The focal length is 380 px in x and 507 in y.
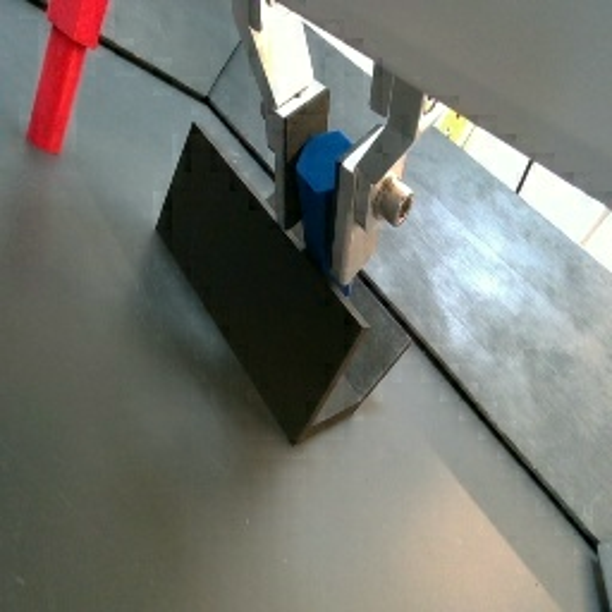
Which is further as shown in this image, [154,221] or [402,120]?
[154,221]

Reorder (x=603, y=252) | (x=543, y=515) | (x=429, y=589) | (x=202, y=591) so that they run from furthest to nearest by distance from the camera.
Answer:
(x=603, y=252) → (x=543, y=515) → (x=429, y=589) → (x=202, y=591)

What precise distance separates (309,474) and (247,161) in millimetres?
350

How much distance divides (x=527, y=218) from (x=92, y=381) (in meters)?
0.439

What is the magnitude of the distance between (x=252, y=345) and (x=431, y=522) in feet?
0.348

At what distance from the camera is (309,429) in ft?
0.518

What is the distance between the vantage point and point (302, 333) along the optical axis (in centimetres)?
15.1

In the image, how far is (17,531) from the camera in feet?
0.264

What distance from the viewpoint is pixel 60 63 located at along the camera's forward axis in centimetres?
17.5

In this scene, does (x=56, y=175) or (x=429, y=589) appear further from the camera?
(x=56, y=175)

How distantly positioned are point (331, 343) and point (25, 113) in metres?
0.193

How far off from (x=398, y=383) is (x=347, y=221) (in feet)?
0.539

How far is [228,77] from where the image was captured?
1.718 feet

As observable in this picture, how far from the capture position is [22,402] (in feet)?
0.325

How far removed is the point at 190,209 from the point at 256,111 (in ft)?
1.139

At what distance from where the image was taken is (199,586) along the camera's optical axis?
0.095 meters

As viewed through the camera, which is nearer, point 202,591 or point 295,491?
point 202,591

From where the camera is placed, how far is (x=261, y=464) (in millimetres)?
137

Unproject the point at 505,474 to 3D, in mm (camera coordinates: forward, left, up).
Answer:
(277, -154, -93)

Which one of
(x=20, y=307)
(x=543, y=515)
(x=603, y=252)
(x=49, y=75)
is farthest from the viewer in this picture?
(x=603, y=252)

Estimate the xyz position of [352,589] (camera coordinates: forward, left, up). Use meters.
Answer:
(0.124, -0.018, -0.070)

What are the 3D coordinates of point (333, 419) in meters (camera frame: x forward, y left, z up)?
(0.177, -0.016, -0.039)

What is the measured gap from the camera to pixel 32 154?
180 millimetres
